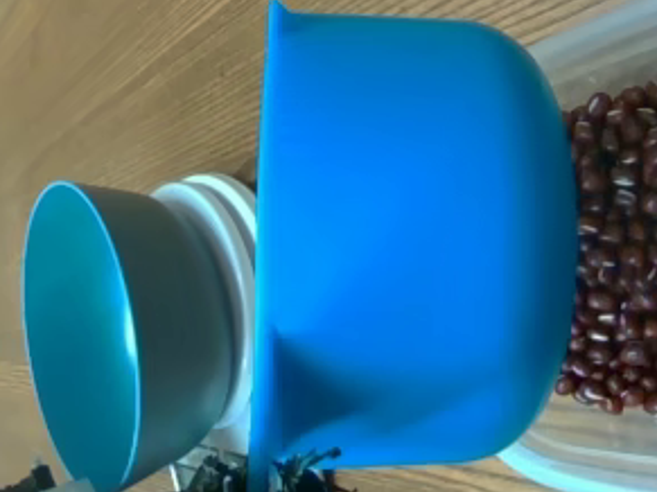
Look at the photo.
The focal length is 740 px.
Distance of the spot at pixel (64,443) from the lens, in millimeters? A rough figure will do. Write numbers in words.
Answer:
Four hundred twelve millimetres
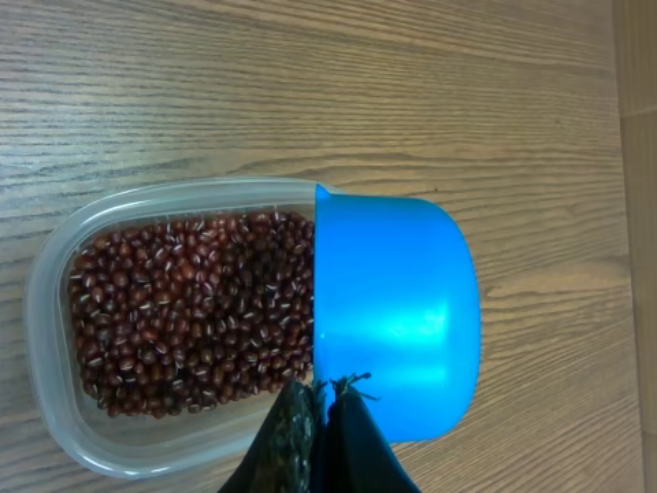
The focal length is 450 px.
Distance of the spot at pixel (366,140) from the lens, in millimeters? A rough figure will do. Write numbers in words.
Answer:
Three hundred nineteen millimetres
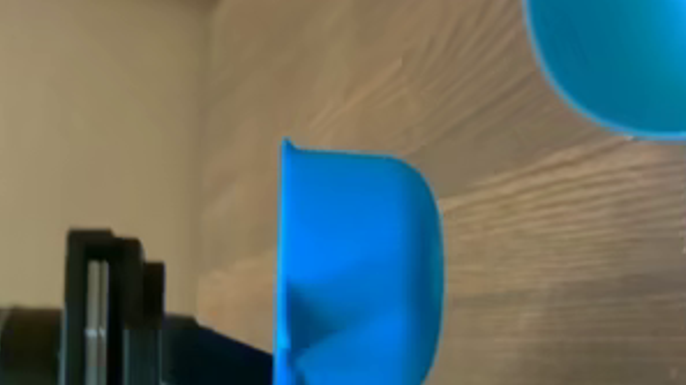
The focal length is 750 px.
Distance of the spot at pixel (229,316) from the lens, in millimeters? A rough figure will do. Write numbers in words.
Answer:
Eight hundred nine millimetres
